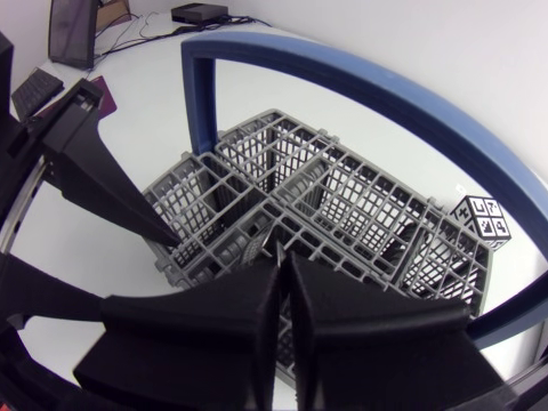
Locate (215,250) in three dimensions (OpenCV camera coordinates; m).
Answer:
(-0.031, 0.024, 0.135)

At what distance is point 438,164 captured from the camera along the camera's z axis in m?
0.353

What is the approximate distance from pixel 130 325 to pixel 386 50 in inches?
27.33

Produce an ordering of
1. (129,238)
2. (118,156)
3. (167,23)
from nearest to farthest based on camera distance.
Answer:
(129,238)
(118,156)
(167,23)

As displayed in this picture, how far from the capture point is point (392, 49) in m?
0.501

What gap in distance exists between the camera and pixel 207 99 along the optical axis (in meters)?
0.140

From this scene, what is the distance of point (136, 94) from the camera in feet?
1.479

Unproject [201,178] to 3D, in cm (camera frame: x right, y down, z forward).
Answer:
(-4.7, -1.7, 16.3)

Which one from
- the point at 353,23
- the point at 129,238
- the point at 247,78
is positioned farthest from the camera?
the point at 353,23

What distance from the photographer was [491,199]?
0.240 m

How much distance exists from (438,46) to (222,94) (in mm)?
485

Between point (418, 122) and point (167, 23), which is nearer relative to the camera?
point (418, 122)

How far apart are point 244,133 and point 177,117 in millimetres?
281

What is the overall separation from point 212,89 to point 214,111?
1.6cm

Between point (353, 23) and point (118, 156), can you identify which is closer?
point (118, 156)

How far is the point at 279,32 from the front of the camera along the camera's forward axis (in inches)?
26.37

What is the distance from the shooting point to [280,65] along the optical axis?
82mm

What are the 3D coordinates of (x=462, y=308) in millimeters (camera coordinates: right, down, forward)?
(34, 20, 36)

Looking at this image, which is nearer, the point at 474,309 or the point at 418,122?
the point at 418,122

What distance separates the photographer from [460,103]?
0.457 meters

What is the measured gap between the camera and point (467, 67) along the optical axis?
389mm

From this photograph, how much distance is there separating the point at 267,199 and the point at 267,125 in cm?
7.0

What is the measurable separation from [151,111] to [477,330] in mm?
515
